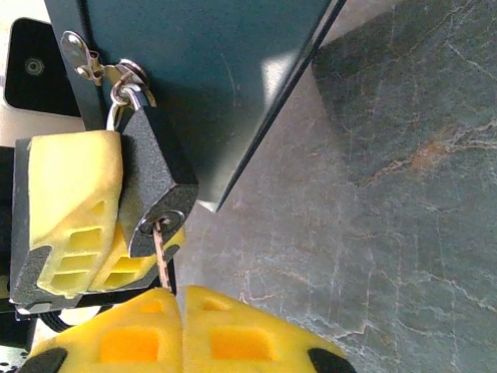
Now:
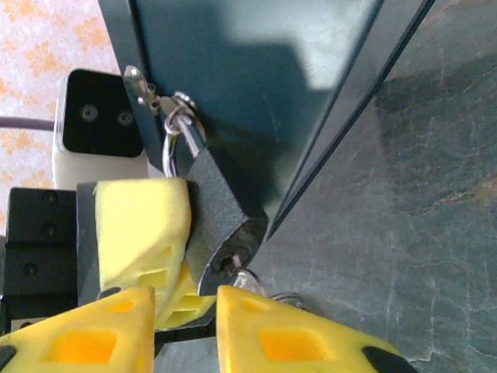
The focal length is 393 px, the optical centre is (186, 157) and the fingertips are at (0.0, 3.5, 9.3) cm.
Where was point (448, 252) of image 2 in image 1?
[385, 224]
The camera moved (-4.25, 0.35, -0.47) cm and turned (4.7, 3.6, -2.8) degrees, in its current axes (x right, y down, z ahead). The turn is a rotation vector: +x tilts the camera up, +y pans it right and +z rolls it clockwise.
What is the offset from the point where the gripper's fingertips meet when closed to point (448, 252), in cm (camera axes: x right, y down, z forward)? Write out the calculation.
Match in image 1: (385, 224)
Lens distortion: small
With the camera's turn undone = (385, 224) rotated by (-4.7, -3.6, 2.8) degrees = (354, 264)
Parallax in x = 354 - 448 = -94 px
Pixels from centre = 354 - 186 = 168 px
Depth = (focal length × move right - pixels from centre × move ahead) / parallax = (393 × (-4.25) - 168 × (-0.47)) / (-94) = (-1670.25 - (-78.96)) / (-94) = -1591.29 / (-94) = 16.9 cm
Right of the camera = (x - centre x) × depth / focal length = (448 - 186) × 16.9 / 393 = 11.3 cm
Down from the camera = (y - centre y) × depth / focal length = (252 - 157) × 16.9 / 393 = 4.1 cm
From the fingertips = (right, down, depth) - fingertips = (11.3, 4.1, 16.9) - (0.0, 3.5, 9.3) = (11.3, 0.6, 7.6) cm
Is that point where the fingertips would close? no
